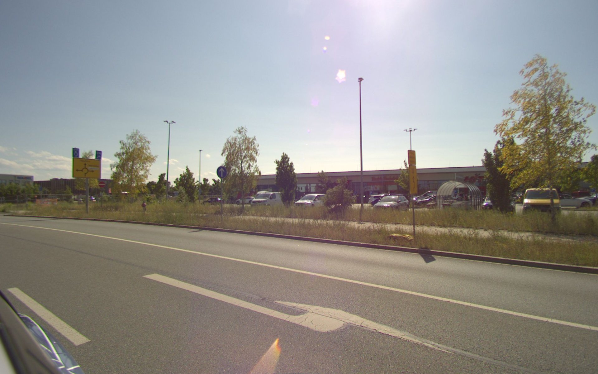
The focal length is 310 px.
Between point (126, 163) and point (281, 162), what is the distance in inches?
615

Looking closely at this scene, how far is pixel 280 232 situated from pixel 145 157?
25257 mm

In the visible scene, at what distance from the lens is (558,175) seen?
471 inches

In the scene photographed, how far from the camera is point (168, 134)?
3772cm

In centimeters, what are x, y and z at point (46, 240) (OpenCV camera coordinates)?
(-798, 170, 1000)

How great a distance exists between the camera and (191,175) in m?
35.4

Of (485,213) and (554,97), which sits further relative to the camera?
(485,213)

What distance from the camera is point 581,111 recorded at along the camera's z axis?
12315mm

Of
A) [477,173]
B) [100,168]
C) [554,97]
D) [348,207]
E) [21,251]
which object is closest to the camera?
[21,251]

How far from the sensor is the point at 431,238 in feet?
32.4

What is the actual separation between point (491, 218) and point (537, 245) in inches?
215

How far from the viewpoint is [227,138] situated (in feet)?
77.0

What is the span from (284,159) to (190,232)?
1662 cm

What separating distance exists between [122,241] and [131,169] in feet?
78.5

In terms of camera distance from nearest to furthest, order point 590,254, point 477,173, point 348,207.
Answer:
point 590,254 < point 348,207 < point 477,173

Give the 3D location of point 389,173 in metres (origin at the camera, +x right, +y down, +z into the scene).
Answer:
(18.76, -2.37, 61.13)

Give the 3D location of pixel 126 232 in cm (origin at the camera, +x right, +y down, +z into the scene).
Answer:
(-679, 182, 1256)

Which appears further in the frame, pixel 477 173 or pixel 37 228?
pixel 477 173

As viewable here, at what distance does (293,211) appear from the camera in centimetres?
1897

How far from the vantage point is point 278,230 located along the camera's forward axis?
40.0 ft

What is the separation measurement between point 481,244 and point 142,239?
1023cm

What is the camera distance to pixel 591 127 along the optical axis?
1267 cm

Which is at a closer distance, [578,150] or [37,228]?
[578,150]
